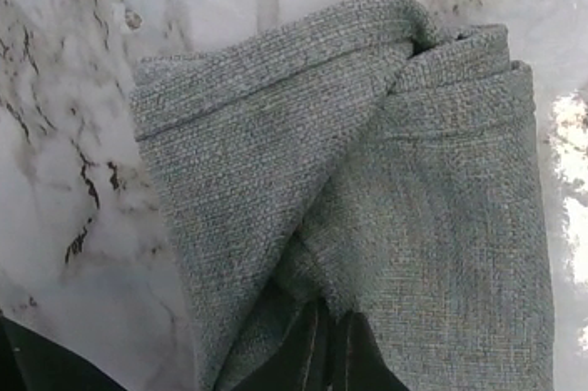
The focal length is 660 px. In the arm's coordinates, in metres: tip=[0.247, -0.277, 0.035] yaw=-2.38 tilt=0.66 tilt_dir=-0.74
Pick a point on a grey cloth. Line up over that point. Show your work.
Grey cloth: pixel (341, 156)
Spot straight below the gripper: (345, 301)
Error right in the picture ≈ 0.001 m
Error up in the picture ≈ 0.039 m
Picture right, in the arm's axes = (cos(yaw), sin(yaw)) = (cos(-2.38), sin(-2.38)) = (-0.724, -0.690)
Picture up, in the arm's axes = (-sin(yaw), cos(yaw)) = (0.690, -0.724)
Move = error right × picture right + error up × picture up = 0.001 × (-0.724, -0.690) + 0.039 × (0.690, -0.724) = (0.026, -0.029) m
Goal = tip + move = (0.247, -0.277) + (0.026, -0.029) = (0.273, -0.306) m
Length of the move = √(0.026² + (-0.029)²) = 0.039 m
Lined up before moving (within 0.02 m)? 0.039 ≥ 0.02, so no
